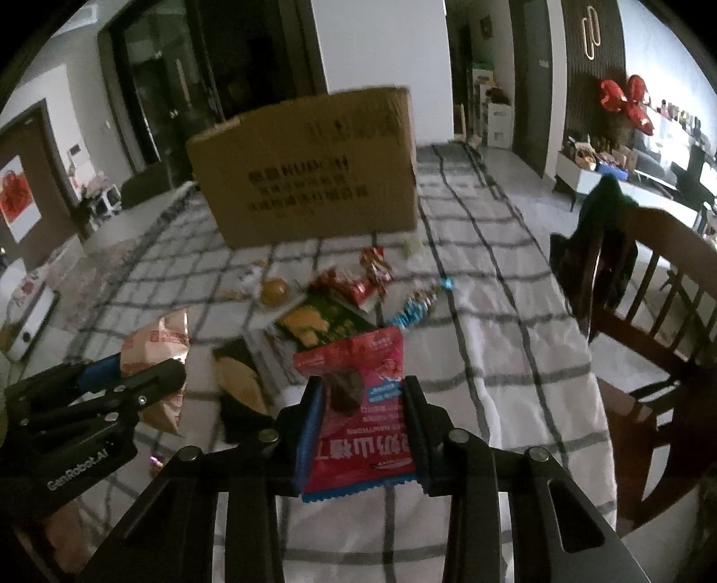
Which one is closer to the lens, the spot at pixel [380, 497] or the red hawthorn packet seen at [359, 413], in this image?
The red hawthorn packet seen at [359, 413].
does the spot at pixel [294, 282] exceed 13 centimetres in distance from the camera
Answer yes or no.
Yes.
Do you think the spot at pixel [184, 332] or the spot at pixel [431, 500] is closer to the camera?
The spot at pixel [431, 500].
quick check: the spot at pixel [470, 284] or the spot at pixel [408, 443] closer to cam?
The spot at pixel [408, 443].
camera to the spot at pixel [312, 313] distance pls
21.6 centimetres.
